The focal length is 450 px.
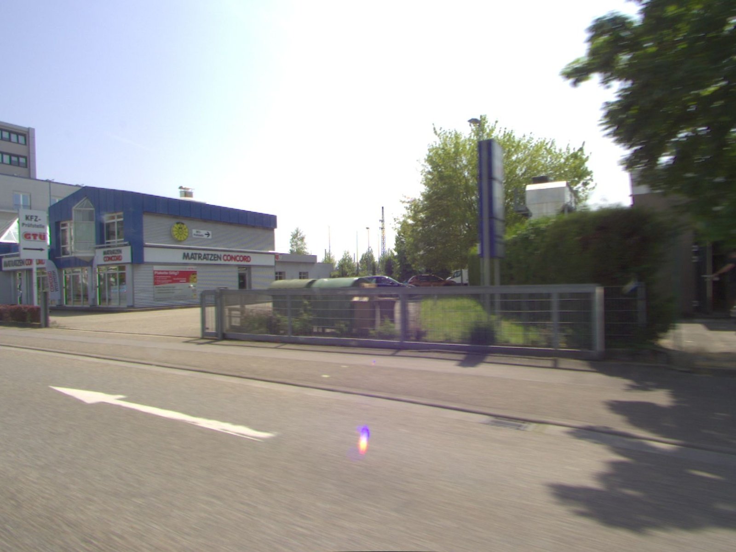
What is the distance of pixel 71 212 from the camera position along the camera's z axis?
98.0 ft

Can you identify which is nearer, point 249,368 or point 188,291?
point 249,368

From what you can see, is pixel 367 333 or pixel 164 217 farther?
pixel 164 217

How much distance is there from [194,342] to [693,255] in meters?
14.3

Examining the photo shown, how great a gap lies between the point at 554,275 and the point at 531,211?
17.8 m

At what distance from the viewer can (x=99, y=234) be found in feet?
92.5

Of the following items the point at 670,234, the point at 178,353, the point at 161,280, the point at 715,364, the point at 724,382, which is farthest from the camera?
the point at 161,280

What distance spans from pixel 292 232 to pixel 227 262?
4619 centimetres

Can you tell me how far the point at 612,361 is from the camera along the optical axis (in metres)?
7.43

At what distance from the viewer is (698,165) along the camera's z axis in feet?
25.0

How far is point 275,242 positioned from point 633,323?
103 feet

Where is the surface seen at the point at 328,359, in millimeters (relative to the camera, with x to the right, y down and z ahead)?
(-759, 1538, 8720)

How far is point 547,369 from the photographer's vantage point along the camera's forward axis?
7.06m

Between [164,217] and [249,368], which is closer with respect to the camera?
[249,368]

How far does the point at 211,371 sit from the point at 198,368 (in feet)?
1.40

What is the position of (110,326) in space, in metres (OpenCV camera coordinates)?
(-8.93, 1.70, 15.98)

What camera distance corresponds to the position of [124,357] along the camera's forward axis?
992 cm

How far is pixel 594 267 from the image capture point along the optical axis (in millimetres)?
7905

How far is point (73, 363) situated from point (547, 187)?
948 inches

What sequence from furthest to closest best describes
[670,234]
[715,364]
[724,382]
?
1. [670,234]
2. [715,364]
3. [724,382]

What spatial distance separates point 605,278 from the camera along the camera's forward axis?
7.88 meters

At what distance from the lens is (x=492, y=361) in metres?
7.70

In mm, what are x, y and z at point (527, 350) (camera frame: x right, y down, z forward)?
(2848, 1269, 7908)
